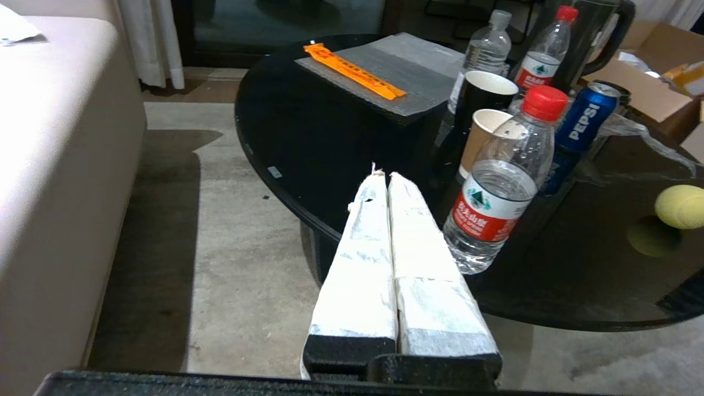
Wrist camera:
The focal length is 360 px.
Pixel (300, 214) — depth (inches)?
17.7 inches.
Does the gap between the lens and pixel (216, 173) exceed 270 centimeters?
No.
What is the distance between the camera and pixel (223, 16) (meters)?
1.551 meters.
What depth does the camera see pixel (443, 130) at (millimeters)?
668 millimeters.
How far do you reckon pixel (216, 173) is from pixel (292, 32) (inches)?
35.5 inches.
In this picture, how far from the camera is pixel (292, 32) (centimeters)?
166.3 centimeters.
